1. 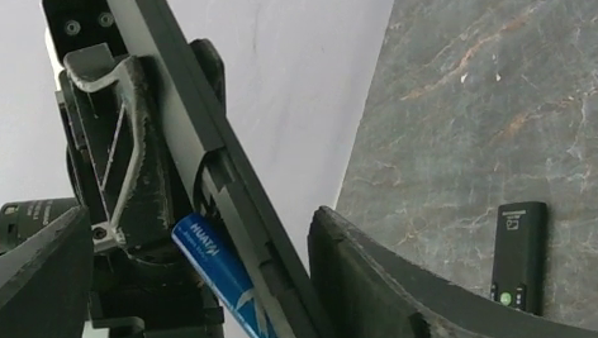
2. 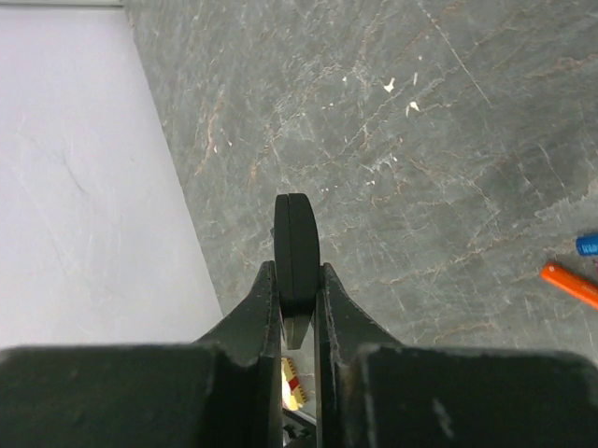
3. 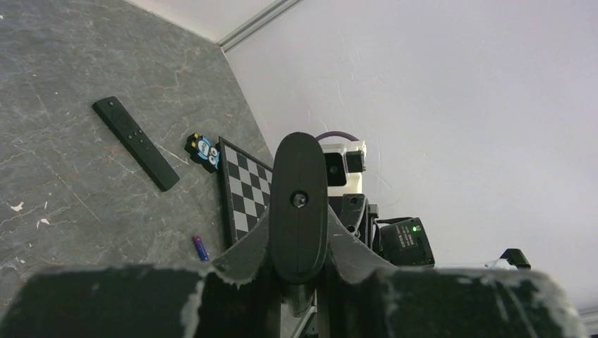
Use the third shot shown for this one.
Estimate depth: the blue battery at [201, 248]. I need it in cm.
45.9
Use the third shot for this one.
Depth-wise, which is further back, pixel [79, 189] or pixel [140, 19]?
pixel [140, 19]
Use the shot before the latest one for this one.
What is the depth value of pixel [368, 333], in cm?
8.3
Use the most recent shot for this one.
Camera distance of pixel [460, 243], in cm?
76.2
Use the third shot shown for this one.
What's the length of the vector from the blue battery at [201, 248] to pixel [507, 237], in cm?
70.4
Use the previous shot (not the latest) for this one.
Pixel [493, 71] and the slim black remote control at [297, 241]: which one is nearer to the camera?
slim black remote control at [297, 241]
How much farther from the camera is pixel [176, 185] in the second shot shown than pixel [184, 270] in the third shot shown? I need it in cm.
73.9
